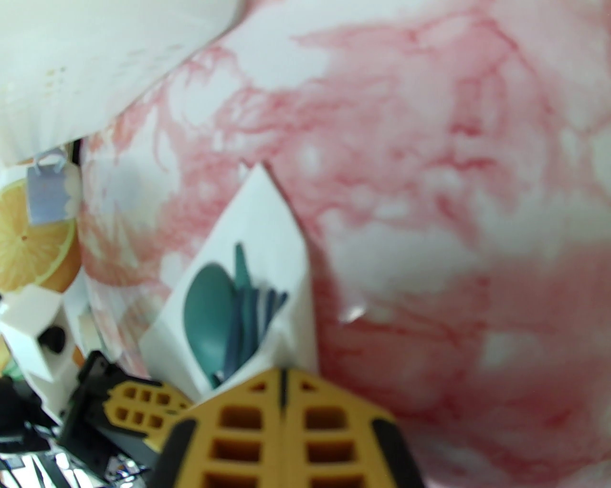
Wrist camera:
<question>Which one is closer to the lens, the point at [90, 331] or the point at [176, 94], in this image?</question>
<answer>the point at [176, 94]</answer>
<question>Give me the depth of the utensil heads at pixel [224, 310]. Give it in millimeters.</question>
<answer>111mm</answer>
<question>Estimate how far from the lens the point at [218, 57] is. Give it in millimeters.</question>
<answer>107mm</answer>
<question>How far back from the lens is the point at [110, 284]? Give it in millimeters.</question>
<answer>311mm</answer>
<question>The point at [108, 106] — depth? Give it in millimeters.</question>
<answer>147mm</answer>
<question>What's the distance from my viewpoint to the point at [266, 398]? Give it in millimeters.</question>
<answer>70mm</answer>
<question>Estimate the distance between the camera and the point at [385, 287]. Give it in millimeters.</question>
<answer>72mm</answer>
